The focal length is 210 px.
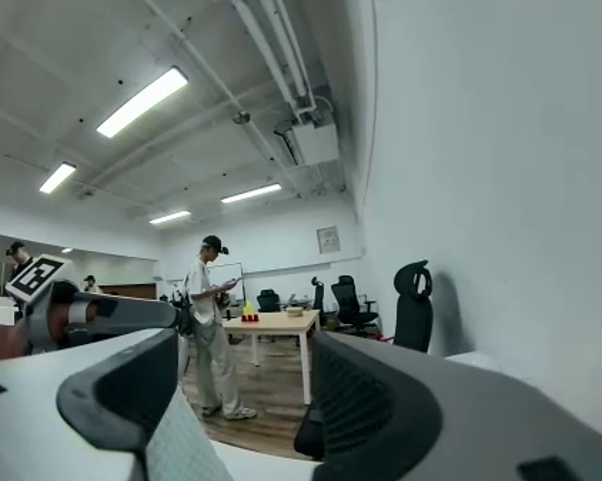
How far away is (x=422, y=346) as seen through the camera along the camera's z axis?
754 millimetres

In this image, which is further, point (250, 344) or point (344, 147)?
point (250, 344)

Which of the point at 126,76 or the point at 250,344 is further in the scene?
the point at 250,344

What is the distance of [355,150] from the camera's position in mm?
2776

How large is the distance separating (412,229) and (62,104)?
4.282m

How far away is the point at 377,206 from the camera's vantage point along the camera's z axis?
233.5cm

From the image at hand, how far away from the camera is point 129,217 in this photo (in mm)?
4592

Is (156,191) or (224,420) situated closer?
(224,420)

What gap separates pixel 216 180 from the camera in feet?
14.151

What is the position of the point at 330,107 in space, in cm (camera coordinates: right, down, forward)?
(42.2, -158.6, 241.3)

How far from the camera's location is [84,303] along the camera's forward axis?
0.444 ft

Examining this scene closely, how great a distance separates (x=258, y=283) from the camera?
5097 millimetres

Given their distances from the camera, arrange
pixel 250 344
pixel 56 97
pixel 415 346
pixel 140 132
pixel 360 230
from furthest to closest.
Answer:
pixel 360 230 > pixel 250 344 > pixel 140 132 > pixel 56 97 > pixel 415 346

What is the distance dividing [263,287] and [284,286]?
1.720ft

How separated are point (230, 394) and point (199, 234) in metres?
4.710

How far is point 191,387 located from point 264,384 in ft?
2.958

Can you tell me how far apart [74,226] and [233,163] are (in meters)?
4.043

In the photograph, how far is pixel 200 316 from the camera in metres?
1.635

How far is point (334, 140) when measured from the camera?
2.779 m

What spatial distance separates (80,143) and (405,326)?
15.752ft

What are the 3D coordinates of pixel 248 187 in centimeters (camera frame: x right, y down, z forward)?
(-106.1, -110.9, 432.9)

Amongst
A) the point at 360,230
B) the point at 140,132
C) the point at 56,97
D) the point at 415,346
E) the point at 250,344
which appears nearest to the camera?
the point at 415,346

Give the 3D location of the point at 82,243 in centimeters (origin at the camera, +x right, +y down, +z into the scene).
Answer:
(-492.4, 16.6, 332.7)
